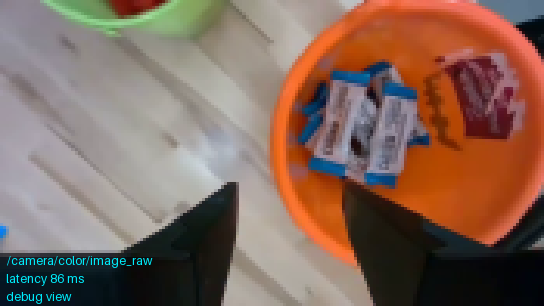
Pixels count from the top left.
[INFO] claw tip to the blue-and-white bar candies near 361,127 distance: 6.6 inches
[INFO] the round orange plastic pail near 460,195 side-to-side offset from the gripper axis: right: 5.2 inches
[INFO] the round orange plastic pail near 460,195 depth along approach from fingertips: 3.4 inches
